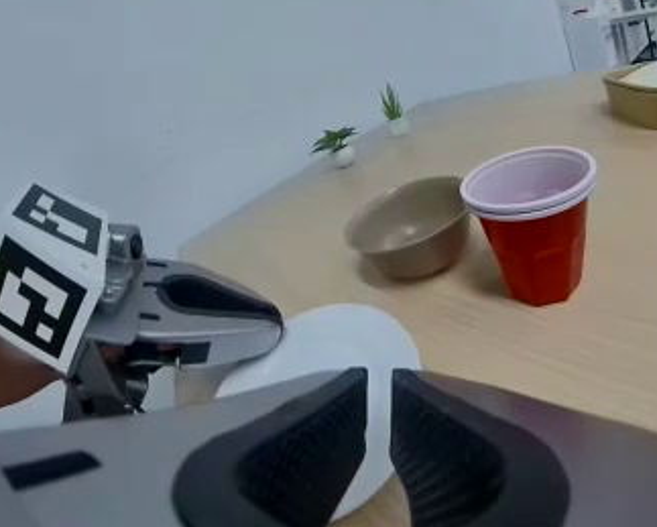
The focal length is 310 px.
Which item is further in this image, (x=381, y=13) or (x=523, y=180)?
(x=381, y=13)

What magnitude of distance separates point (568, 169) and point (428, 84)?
1220 millimetres

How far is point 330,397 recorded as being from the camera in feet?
0.30

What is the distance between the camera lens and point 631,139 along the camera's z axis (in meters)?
0.23

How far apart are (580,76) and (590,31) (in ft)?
6.51

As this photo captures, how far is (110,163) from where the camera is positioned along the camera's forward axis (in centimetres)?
75.4

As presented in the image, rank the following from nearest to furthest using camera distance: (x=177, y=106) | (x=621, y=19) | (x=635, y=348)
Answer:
(x=635, y=348) < (x=177, y=106) < (x=621, y=19)

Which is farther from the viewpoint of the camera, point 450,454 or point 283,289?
point 283,289

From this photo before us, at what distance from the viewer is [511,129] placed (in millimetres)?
411

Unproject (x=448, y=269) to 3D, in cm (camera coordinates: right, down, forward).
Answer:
(9.7, 0.6, 23.7)

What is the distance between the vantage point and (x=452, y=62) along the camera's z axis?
1.13 meters

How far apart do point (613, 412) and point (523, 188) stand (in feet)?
0.46

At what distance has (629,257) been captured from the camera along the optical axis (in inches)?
5.68

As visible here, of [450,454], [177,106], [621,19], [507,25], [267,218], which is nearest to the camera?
[450,454]

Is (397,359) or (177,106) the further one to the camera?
(177,106)

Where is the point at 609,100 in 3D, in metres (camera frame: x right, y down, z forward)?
(0.405, -0.231, 0.293)

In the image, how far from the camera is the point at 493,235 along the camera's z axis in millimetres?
149

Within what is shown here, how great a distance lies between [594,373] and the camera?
4.53 inches

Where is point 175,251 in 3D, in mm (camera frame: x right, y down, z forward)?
(-451, -29, 885)

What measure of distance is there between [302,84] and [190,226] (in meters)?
0.57

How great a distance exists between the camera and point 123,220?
2.640 feet

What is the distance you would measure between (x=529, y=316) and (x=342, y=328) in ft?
0.40

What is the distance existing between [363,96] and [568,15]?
2049 mm
